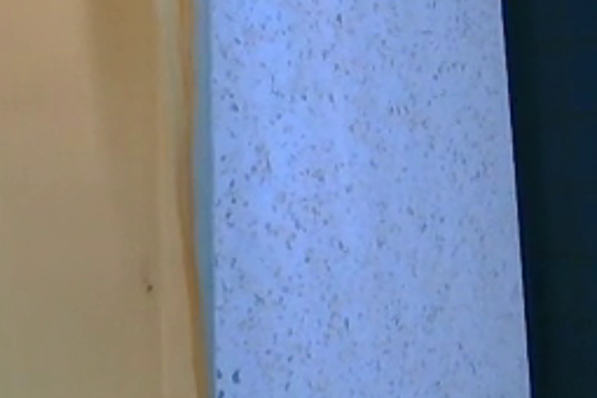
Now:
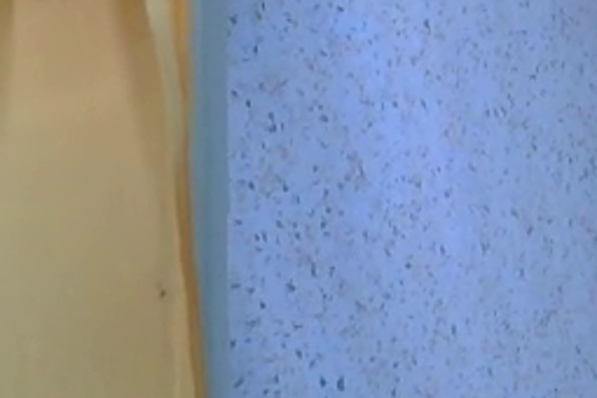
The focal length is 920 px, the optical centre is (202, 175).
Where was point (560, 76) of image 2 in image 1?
[460, 77]
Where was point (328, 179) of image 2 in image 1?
[235, 169]
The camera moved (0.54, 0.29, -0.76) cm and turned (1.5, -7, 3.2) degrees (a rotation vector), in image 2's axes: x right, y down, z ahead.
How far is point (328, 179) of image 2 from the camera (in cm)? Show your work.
Match in image 1: (235, 169)
Lens distortion: small
Without the rotation = (235, 169) rotated by (-1.5, 7, -3.2) degrees = (349, 188)
Shift in x = 349 - 328 = 21 px
Pixels from centre = 349 - 202 = 147 px
Depth = (focal length * move right - pixels from centre * move ahead) / shift = (920 * 0.54 - 147 * (-0.76)) / 21 = (496.8 - (-111.72)) / 21 = 608.52 / 21 = 29.0 cm
